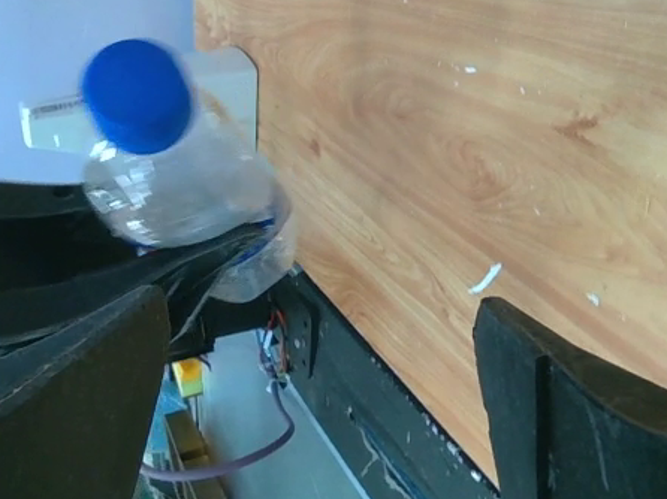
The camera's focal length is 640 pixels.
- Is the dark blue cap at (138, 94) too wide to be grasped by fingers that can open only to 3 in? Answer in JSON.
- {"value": false}
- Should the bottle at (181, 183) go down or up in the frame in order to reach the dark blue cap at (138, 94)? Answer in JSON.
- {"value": "up"}
